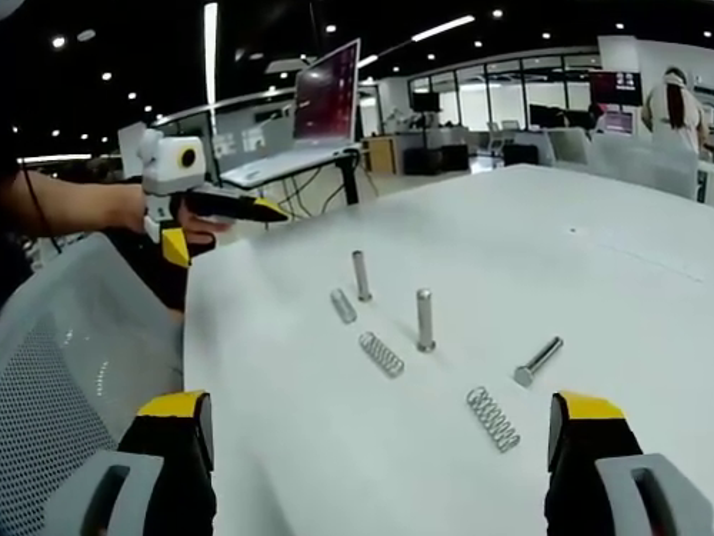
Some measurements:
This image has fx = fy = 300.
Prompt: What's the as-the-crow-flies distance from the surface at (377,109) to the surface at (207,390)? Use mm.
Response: 6168 mm

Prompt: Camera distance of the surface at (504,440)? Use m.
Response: 0.159 m

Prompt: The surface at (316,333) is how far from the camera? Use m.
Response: 0.309 m

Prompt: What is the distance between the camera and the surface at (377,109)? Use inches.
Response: 214.5 in

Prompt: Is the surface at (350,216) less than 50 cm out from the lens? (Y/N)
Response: N

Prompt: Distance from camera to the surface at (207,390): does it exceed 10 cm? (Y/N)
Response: Y

